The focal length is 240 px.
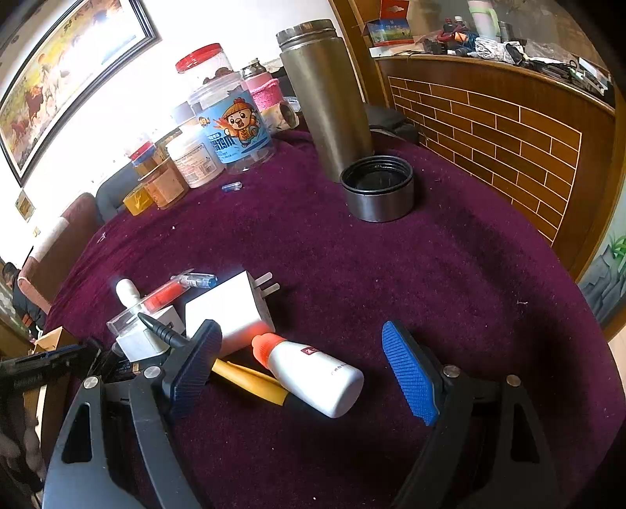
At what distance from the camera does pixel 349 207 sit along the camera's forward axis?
0.208 metres

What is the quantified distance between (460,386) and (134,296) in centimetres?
29.4

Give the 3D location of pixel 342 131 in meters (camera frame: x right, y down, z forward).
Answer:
(0.042, -0.125, 0.215)

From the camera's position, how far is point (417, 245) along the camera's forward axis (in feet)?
0.538

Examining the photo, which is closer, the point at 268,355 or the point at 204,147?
the point at 268,355

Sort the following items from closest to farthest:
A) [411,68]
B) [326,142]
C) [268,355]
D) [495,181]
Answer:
[268,355] → [326,142] → [495,181] → [411,68]

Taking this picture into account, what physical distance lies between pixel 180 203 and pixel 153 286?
196mm

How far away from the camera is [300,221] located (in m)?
0.231

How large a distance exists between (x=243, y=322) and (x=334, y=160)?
0.188m

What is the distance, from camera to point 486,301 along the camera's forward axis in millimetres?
115

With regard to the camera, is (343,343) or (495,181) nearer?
(343,343)

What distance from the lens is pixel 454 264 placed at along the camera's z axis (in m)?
0.141

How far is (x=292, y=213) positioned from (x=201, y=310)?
134 millimetres

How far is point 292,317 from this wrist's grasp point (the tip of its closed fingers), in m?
0.033

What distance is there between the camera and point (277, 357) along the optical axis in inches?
4.67

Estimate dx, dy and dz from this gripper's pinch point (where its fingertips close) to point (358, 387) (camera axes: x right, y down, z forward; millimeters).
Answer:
(26, 25, -29)

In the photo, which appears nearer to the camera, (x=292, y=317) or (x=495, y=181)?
(x=292, y=317)

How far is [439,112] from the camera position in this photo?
67.4 centimetres

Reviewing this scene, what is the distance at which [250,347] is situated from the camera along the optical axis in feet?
0.498

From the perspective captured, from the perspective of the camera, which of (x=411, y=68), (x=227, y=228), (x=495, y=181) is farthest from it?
(x=411, y=68)

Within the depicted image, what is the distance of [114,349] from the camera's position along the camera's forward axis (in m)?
0.154

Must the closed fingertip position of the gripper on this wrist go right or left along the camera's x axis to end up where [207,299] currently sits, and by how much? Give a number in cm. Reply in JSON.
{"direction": "left", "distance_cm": 6.8}

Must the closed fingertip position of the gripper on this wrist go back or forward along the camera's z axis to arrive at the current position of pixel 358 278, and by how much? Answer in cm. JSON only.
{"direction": "forward", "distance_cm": 3.5}

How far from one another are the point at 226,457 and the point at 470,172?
97.6 centimetres

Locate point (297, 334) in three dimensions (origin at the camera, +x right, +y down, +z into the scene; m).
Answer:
(-0.002, 0.050, 0.151)

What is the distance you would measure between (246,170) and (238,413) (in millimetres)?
348

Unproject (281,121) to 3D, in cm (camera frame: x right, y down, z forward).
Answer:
(-3.7, -25.4, 40.2)
